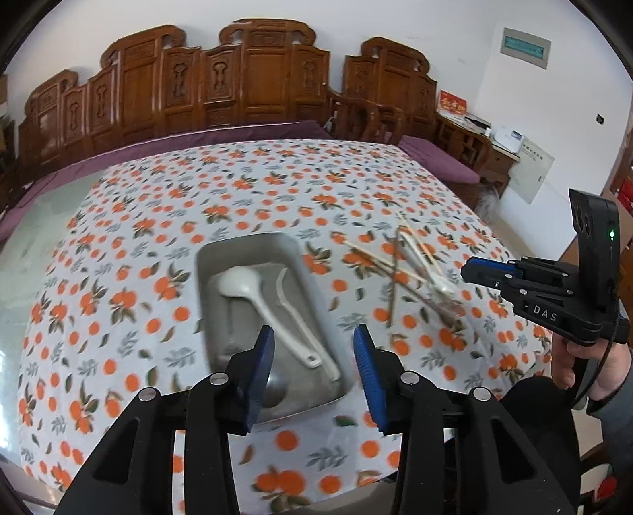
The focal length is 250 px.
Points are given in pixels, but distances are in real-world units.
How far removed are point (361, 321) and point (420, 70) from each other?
5.719ft

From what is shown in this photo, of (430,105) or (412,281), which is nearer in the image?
(412,281)

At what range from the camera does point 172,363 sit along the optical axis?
8.55 inches

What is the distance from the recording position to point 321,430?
196mm

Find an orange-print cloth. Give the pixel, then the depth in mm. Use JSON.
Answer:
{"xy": [162, 221], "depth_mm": 373}

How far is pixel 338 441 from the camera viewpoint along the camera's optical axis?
18.9 cm

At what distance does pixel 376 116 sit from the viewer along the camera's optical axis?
799 mm

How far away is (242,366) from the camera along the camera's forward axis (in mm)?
87

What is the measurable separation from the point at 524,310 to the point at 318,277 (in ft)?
0.828

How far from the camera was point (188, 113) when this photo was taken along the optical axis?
1.006 metres

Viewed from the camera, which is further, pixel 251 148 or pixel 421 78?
pixel 421 78

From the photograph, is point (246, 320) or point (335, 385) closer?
point (335, 385)

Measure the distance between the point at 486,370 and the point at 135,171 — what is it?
2.803 feet

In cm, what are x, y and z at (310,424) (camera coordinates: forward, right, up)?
(19.9, -0.5, -16.0)

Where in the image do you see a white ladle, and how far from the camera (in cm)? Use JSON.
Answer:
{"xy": [242, 283], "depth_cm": 28.3}

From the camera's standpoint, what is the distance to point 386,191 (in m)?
0.543

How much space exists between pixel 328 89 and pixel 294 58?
27.1 centimetres

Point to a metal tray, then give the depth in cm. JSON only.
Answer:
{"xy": [250, 246], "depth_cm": 30.3}

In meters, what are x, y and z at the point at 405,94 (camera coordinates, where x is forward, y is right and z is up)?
(1.284, 0.576, 1.068)

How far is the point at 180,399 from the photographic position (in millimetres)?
67
